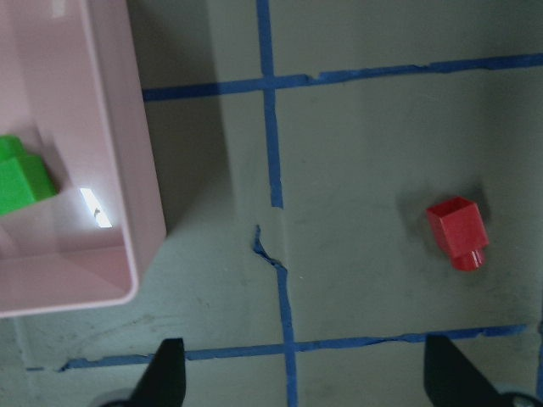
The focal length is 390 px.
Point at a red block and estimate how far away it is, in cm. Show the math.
Pixel: (455, 220)
Opposite edges: (448, 200), (473, 270)
Size in pixels = sqrt((473 - 448)^2 + (270 - 200)^2) = 74 px
True size ≈ 6.1 cm
Distance from the camera = focal length * true size / size in pixels = 390 * 6.1 / 74 = 32.1 cm
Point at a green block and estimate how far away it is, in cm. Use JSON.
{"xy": [25, 181], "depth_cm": 30.6}
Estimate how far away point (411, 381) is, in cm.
37.5
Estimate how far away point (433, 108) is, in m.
0.325
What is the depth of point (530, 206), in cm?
34.1
